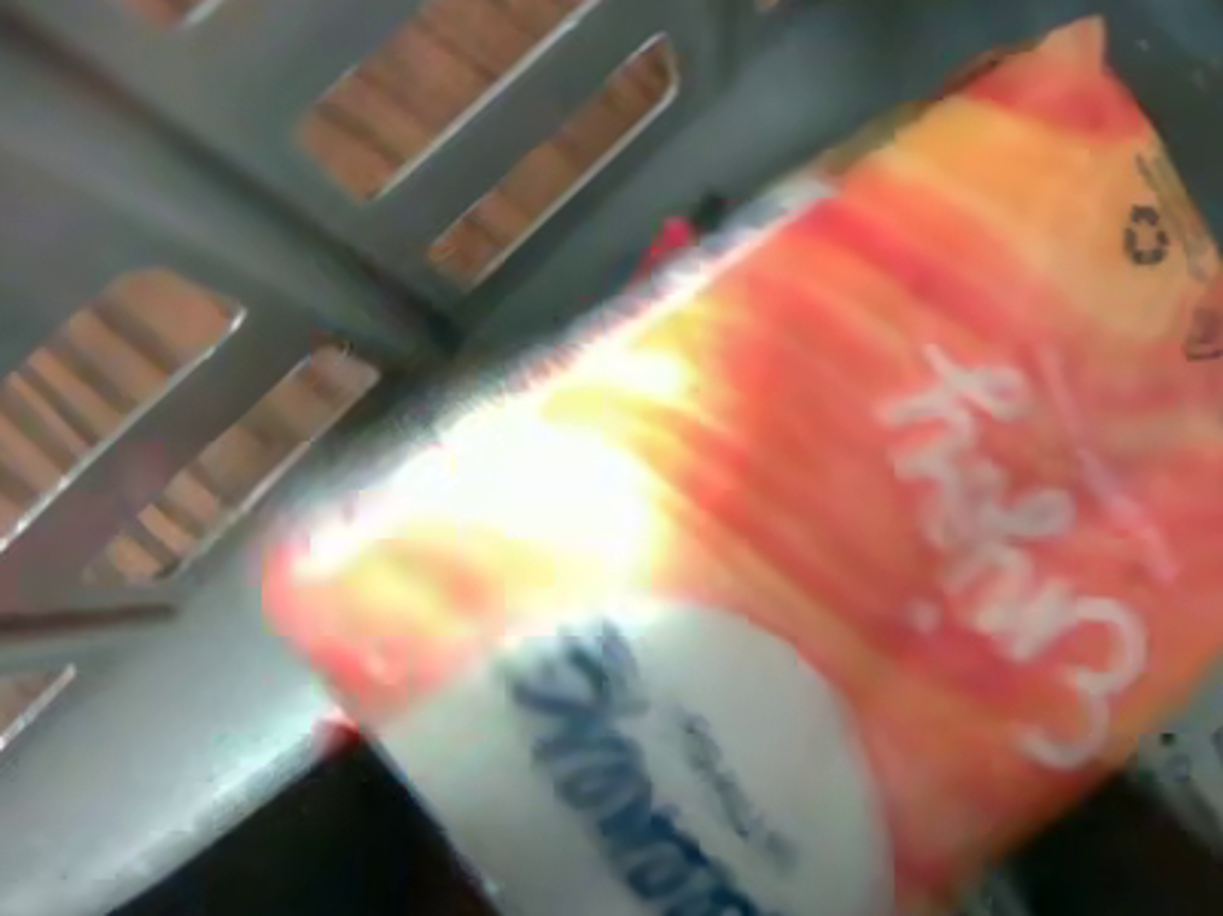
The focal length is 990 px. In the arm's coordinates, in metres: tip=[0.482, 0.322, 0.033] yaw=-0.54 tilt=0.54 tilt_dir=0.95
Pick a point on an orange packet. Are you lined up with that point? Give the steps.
Orange packet: at (853, 500)
Going straight down, the gripper lands at: (696, 756)
Gap right in the picture: about 0.008 m
Gap up in the picture: about 0.025 m
Picture right, in the arm's axes = (cos(yaw), sin(yaw)) = (cos(-0.54), sin(-0.54)) = (0.858, -0.514)
Picture up, in the arm's axes = (-sin(yaw), cos(yaw)) = (0.514, 0.858)
Move = gap right * picture right + gap up * picture up = 0.008 * (0.858, -0.514) + 0.025 * (0.514, 0.858) = (0.020, 0.017) m
Goal = tip + move = (0.482, 0.322) + (0.020, 0.017) = (0.502, 0.339) m
Length of the move = sqrt(0.020^2 + 0.017^2) = 0.026 m
Lined up (within 0.02 m)? 0.026 >= 0.02, so no
